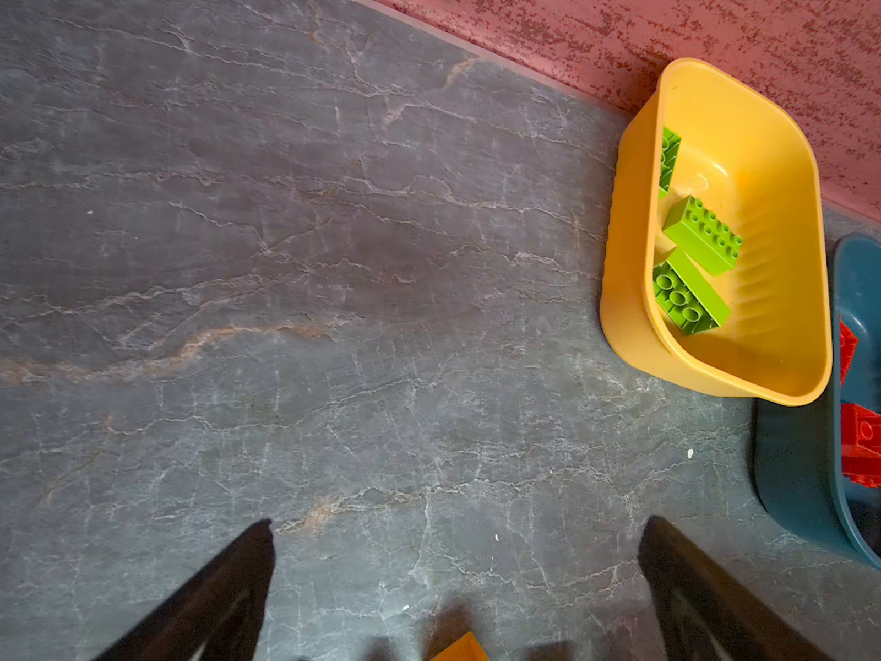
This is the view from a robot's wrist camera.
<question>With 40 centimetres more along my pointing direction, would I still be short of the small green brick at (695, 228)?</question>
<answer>no</answer>
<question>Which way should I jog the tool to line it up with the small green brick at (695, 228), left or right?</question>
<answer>right</answer>
